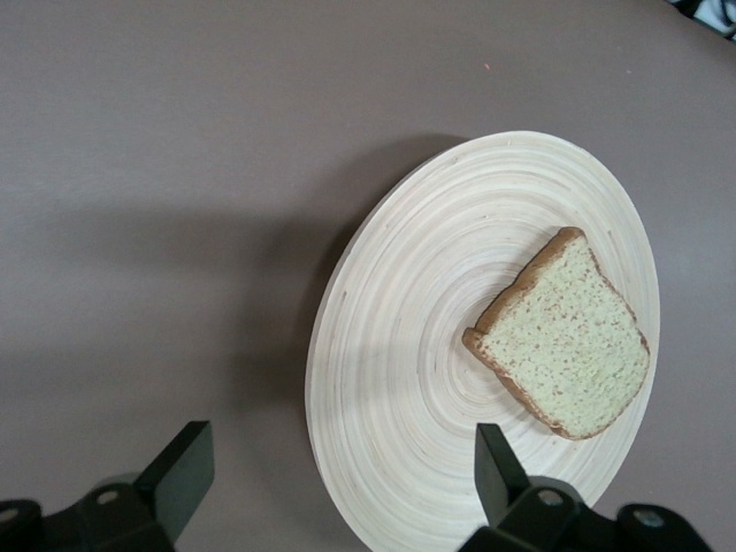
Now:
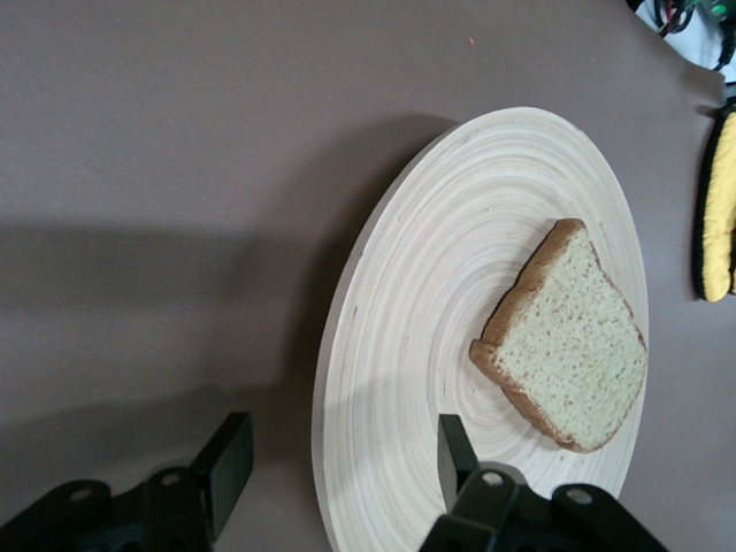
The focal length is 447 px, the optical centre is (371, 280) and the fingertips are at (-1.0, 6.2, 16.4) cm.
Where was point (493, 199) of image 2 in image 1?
[491, 208]
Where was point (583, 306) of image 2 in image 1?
[579, 307]
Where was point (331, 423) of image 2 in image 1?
[319, 376]
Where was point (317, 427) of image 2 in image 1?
[308, 376]
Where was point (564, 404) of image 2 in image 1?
[552, 393]
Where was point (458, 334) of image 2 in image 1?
[451, 321]
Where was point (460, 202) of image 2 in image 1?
[454, 211]
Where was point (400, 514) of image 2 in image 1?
[382, 457]
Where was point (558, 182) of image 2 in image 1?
[561, 193]
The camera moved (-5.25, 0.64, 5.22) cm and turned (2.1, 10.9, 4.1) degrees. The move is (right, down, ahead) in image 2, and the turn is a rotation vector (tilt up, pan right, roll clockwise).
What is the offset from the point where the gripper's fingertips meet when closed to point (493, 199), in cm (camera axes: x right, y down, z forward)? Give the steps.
In image 1: (491, 208)
Lens distortion: small
With the camera's turn undone = (491, 208) rotated by (-2.1, -10.9, -4.1) degrees = (398, 222)
Disparity in x = 398 − 493 = -95 px
Pixels from centre = 398 − 371 = 27 px
Depth = (focal length × move right − pixels from centre × move ahead) ÷ disparity = (447 × (-5.25) − 27 × 5.22) ÷ (-95) = (-2346.75 − 140.94) ÷ (-95) = -2487.69 ÷ (-95) = 26.2 cm
Right of the camera = (x − centre x) × depth ÷ focal length = (493 − 371) × 26.2 ÷ 447 = 7.2 cm
Down from the camera = (y − centre y) × depth ÷ focal length = (199 − 280) × 26.2 ÷ 447 = -4.7 cm
From the fingertips = (right, down, depth) − fingertips = (7.2, -4.7, 26.2) − (-1.0, 6.2, 16.4) = (8.2, -10.9, 9.8) cm
Is that point where the fingertips would close? no
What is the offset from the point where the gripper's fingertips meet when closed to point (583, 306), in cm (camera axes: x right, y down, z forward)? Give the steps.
In image 1: (579, 307)
Lens distortion: small
With the camera's turn undone = (579, 307) rotated by (-2.1, -10.9, -4.1) degrees = (485, 310)
Disparity in x = 485 − 583 = -98 px
Pixels from centre = 485 − 371 = 114 px
Depth = (focal length × move right − pixels from centre × move ahead) ÷ disparity = (447 × (-5.25) − 114 × 5.22) ÷ (-98) = (-2346.75 − 595.08) ÷ (-98) = -2941.83 ÷ (-98) = 30.0 cm
Right of the camera = (x − centre x) × depth ÷ focal length = (583 − 371) × 30.0 ÷ 447 = 14.2 cm
Down from the camera = (y − centre y) × depth ÷ focal length = (306 − 280) × 30.0 ÷ 447 = 1.7 cm
From the fingertips = (right, down, depth) − fingertips = (14.2, 1.7, 30.0) − (-1.0, 6.2, 16.4) = (15.2, -4.5, 13.6) cm
Is that point where the fingertips would close? no
